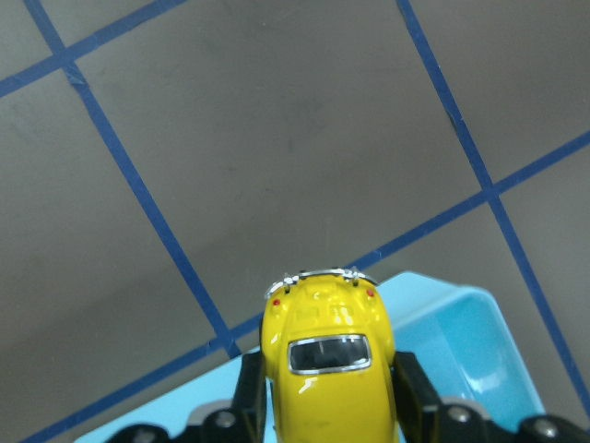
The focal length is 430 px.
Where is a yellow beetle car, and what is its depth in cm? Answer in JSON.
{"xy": [326, 336], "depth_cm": 13.8}
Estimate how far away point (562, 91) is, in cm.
33.7
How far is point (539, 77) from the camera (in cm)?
33.5
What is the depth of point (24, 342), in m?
0.321
